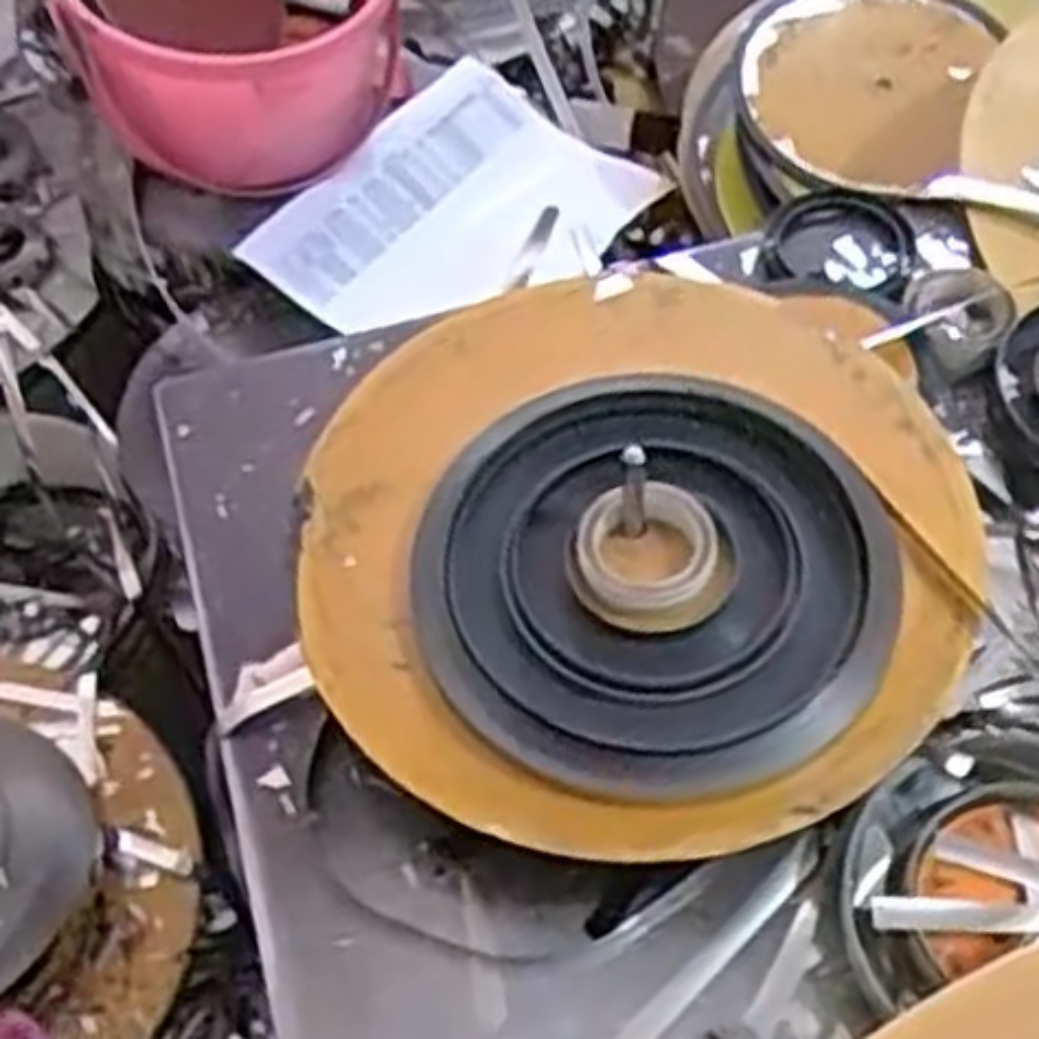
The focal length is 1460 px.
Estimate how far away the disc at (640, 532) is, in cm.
63.4
